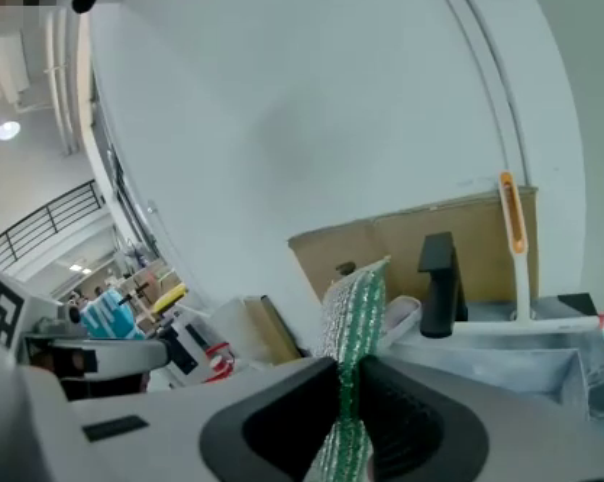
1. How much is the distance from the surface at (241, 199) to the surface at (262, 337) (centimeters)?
78.0
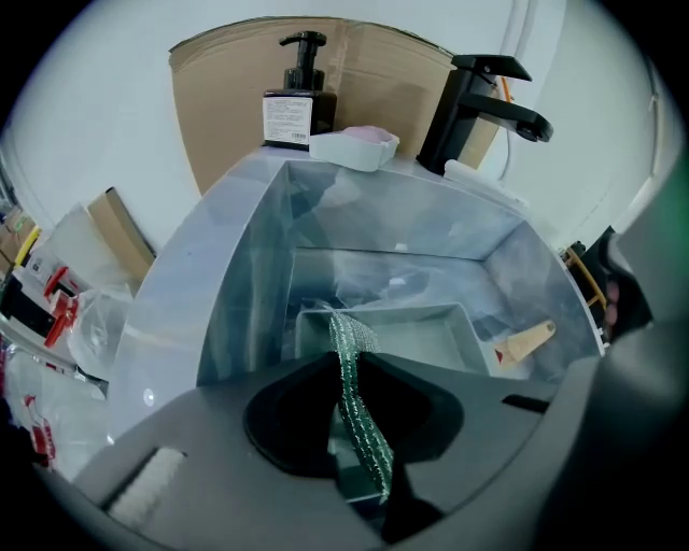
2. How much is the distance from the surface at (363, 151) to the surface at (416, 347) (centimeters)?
21.8
